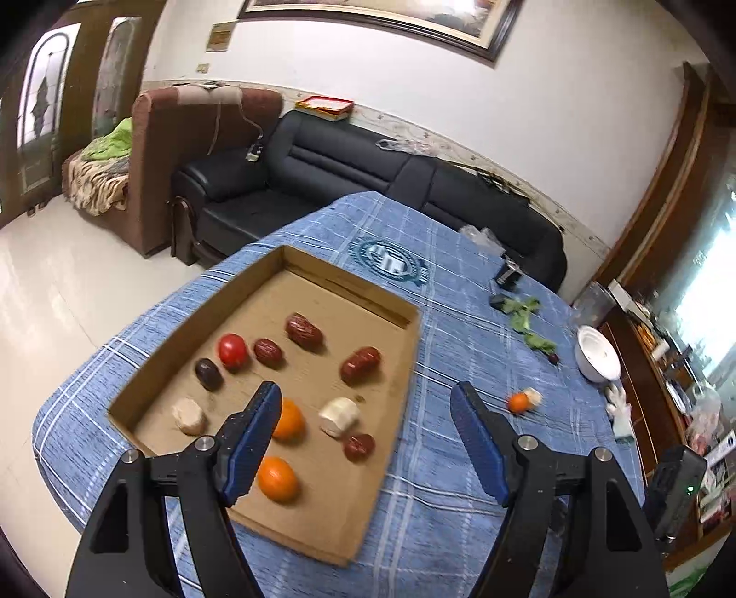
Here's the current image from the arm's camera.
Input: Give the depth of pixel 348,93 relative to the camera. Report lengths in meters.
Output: roughly 1.342 m
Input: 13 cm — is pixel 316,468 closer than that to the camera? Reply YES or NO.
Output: NO
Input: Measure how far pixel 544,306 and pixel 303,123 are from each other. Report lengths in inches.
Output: roughly 59.0 in
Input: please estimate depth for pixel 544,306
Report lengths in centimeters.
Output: roughly 63.1 cm
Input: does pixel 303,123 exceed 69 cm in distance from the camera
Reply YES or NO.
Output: YES
